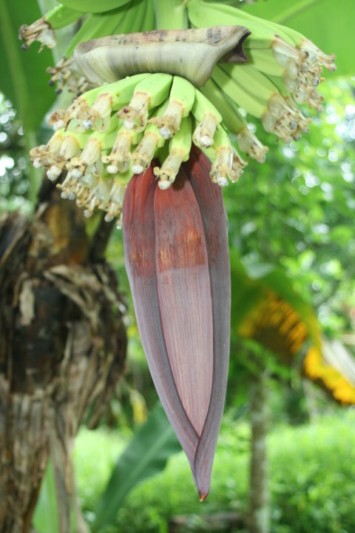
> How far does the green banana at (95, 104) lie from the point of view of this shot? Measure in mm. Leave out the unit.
654
